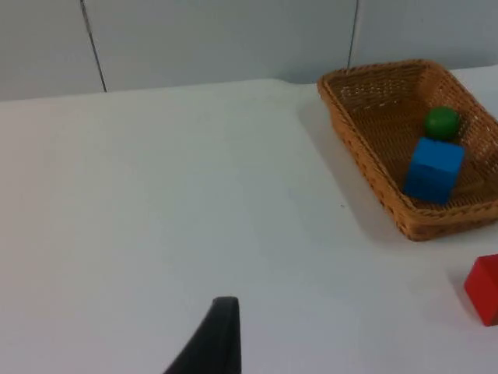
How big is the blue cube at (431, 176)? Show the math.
Real size ≈ 6.8 cm
Edges: (425, 200), (442, 142)
Size in the image = √((442 − 425)² + (200 − 142)²) = 60 px
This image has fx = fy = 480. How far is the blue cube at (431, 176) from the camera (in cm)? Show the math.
Distance = focal length × real size / size in the image = 480 × 6.8 / 60 = 54.4 cm
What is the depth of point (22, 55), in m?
0.698
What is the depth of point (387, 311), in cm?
47.0
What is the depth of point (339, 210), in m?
0.568
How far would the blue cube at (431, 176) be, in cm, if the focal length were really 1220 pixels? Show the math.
Distance = focal length × real size / size in the image = 1220 × 6.8 / 60 = 138.3 cm
